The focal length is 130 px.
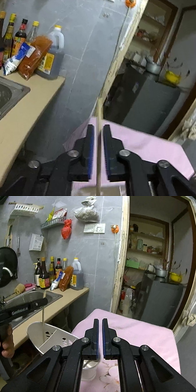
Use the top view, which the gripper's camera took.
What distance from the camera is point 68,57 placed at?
621mm

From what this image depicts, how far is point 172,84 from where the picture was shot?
47.95 inches

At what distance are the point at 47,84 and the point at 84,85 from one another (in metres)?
0.22

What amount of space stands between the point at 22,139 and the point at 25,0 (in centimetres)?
69.4

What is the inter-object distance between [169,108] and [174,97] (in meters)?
0.14

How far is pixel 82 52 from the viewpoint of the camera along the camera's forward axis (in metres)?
0.61

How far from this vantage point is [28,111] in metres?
0.34

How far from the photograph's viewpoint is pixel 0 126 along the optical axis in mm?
246

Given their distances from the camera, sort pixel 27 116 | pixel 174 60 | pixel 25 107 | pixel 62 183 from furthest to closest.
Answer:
1. pixel 174 60
2. pixel 25 107
3. pixel 27 116
4. pixel 62 183

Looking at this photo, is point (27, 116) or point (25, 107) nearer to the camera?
point (27, 116)

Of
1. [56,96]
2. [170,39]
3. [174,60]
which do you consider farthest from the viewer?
[170,39]

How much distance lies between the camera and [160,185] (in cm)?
5.5

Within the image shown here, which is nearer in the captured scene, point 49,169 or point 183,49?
point 49,169

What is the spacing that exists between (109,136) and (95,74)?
22.85 inches

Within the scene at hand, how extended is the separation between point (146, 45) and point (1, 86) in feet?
6.67

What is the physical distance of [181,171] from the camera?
1.132ft

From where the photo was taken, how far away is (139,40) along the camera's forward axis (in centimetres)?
181.9

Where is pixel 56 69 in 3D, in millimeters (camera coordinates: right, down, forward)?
(-197, -133, 579)

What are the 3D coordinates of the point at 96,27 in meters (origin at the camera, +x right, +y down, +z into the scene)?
(-0.006, -0.341, 0.560)

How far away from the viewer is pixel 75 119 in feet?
2.58

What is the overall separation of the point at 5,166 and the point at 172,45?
81.17 inches

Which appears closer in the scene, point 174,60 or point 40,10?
point 40,10

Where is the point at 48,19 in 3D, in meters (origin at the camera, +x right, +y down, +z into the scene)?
(-0.254, -0.398, 0.528)
